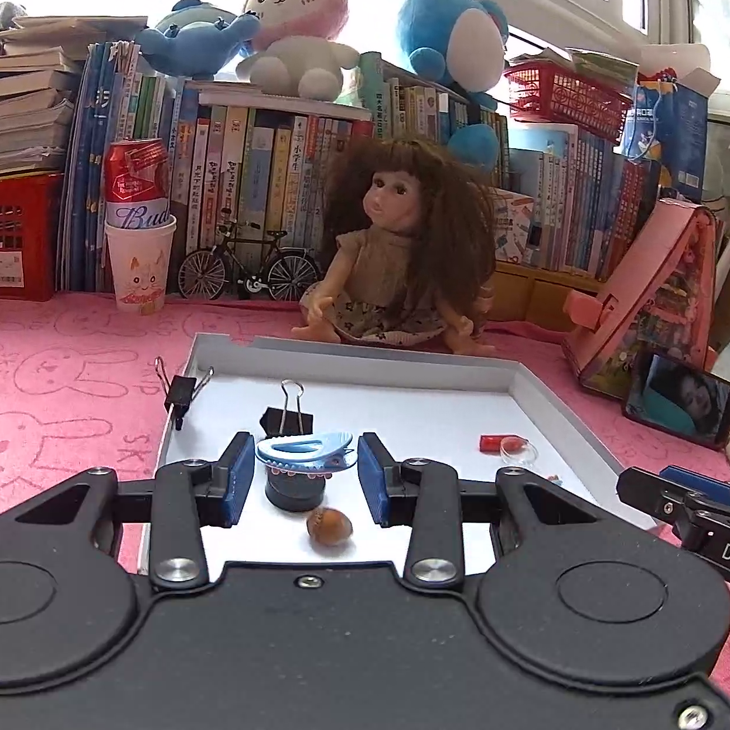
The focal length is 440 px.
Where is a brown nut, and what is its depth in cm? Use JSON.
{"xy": [329, 527], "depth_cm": 20.4}
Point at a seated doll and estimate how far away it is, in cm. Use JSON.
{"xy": [400, 249], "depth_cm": 44.2}
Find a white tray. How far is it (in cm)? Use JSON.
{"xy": [429, 372], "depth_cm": 37.9}
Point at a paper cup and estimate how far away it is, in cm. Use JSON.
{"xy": [140, 262], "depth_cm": 41.5}
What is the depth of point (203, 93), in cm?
43.3
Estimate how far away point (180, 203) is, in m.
0.488
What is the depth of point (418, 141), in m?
0.394
